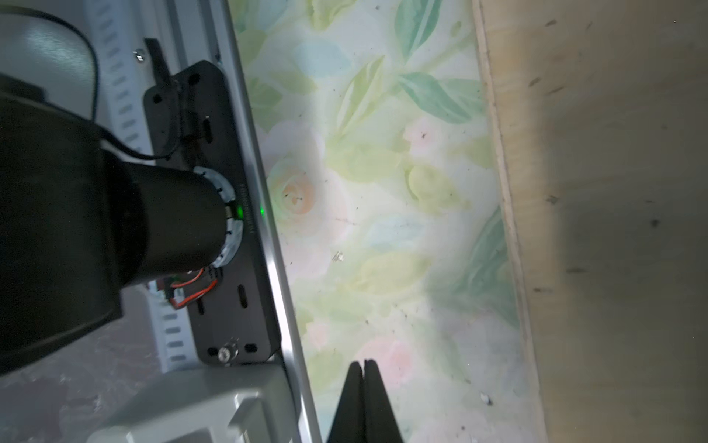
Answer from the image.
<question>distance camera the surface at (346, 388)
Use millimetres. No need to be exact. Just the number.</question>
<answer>79</answer>
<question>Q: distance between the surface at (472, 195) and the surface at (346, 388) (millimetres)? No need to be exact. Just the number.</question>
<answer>112</answer>
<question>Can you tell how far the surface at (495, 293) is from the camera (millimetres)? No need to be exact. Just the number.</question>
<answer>140</answer>
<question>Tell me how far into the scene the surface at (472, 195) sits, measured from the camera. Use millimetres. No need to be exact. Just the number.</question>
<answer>140</answer>
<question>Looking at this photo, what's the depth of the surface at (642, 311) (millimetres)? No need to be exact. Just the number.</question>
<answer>118</answer>
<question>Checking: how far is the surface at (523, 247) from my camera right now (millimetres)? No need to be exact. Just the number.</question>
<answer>134</answer>
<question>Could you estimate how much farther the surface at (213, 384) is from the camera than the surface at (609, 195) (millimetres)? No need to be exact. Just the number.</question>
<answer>52</answer>
